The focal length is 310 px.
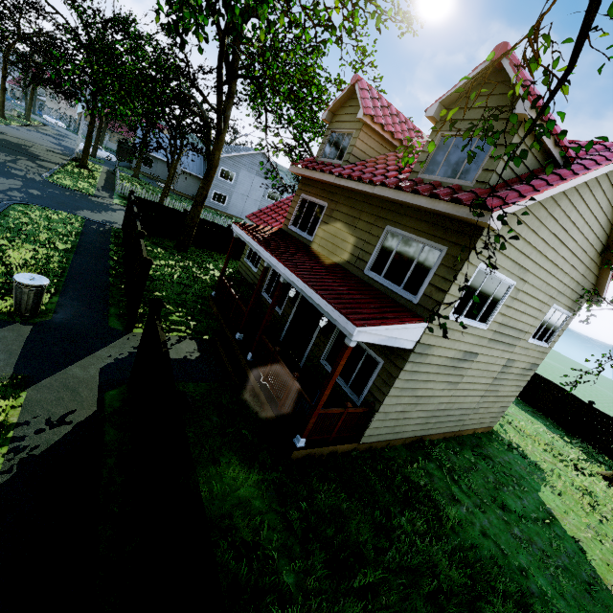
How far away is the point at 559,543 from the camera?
7.82 meters

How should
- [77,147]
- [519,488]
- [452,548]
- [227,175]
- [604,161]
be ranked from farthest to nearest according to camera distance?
[227,175] → [77,147] → [519,488] → [604,161] → [452,548]

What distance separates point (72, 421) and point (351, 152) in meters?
10.1

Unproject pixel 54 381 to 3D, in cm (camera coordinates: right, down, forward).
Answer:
(-513, 153, 623)

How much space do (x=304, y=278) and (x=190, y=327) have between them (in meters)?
4.86

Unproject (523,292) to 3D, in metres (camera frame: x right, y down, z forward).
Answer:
(5.83, -0.37, 8.23)

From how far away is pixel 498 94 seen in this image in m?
6.39

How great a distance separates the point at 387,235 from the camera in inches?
323

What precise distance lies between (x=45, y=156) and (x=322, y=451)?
121 feet

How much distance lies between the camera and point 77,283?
10.1 m

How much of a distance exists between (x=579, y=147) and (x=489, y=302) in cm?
424

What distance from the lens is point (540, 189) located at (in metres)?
5.99

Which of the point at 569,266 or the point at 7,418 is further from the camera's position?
the point at 569,266

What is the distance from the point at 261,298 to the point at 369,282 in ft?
19.6

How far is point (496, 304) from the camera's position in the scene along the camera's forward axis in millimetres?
7914

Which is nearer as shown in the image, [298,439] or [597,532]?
[298,439]

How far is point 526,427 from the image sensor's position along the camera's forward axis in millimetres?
14500

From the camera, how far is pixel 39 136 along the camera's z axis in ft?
128

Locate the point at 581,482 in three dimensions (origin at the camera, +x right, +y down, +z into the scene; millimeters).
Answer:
(10472, 6684, 11656)

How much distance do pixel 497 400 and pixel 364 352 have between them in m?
6.58

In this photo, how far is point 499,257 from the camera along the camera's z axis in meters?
6.87

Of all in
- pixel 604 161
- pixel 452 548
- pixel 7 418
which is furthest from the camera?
pixel 604 161

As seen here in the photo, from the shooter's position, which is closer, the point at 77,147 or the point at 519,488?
the point at 519,488
